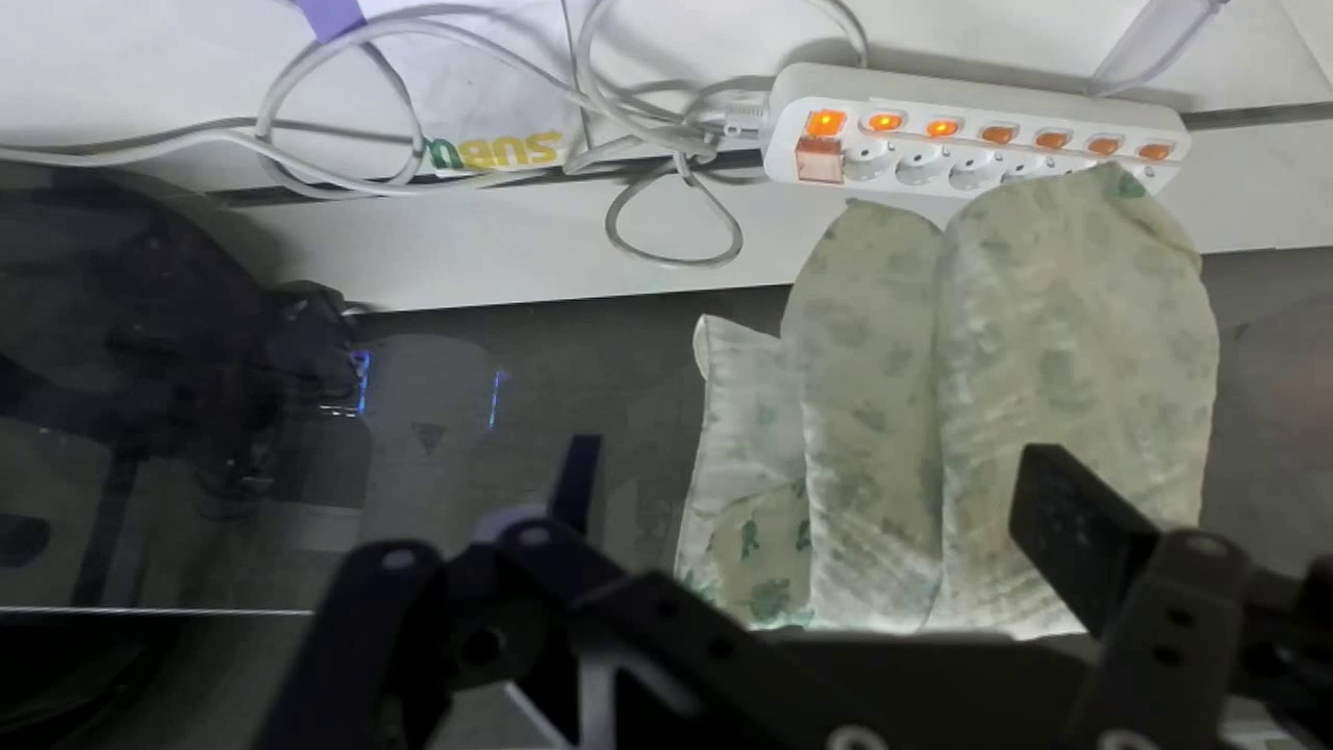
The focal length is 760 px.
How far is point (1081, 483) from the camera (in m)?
0.137
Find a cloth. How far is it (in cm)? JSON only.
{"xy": [1006, 331], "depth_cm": 24.5}
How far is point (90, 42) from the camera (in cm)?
50.3
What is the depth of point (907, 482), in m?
0.237
